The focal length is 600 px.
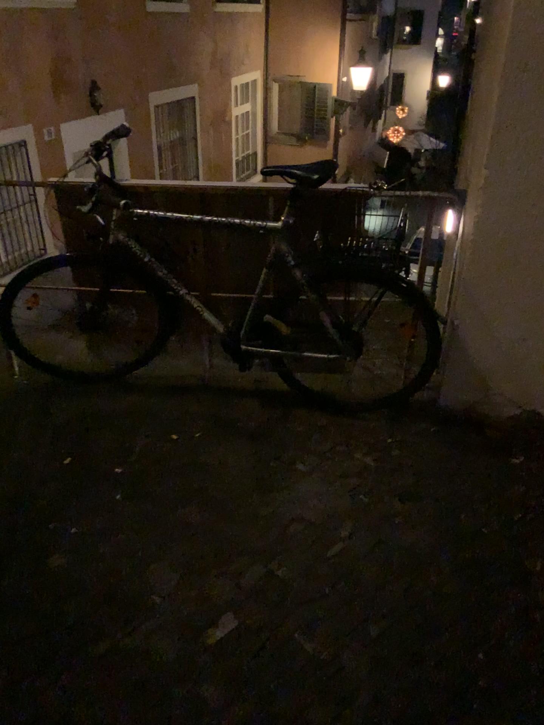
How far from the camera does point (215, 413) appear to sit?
2.57 meters

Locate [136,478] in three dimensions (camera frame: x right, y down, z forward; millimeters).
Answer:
(-496, 456, 2197)

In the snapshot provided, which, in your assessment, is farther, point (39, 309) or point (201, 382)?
point (201, 382)

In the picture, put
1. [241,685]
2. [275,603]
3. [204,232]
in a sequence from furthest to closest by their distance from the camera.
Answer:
[204,232] > [275,603] > [241,685]

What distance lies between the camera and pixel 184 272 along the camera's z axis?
8.41 feet

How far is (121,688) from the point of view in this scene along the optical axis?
1.51 m

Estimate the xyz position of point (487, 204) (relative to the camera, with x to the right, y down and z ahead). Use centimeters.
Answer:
(76, -53, 209)

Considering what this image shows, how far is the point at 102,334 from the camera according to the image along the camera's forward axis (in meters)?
2.73

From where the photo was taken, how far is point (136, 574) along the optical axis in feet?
5.93

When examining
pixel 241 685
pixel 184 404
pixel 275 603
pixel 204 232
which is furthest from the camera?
pixel 184 404

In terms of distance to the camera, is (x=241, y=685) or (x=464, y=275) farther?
(x=464, y=275)

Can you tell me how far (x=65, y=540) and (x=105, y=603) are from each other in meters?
0.30

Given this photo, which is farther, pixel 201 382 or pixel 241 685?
pixel 201 382

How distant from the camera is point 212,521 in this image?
201cm

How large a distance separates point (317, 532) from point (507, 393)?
0.96 meters

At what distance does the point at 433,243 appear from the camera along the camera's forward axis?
11.8ft

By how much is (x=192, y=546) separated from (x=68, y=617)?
413mm

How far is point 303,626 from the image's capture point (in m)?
1.65

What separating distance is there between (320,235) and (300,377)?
0.86 meters

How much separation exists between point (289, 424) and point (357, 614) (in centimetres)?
94

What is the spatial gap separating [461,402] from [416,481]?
0.47 meters

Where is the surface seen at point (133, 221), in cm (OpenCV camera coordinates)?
(-58, -56, 250)

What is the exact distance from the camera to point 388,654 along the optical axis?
62.0 inches
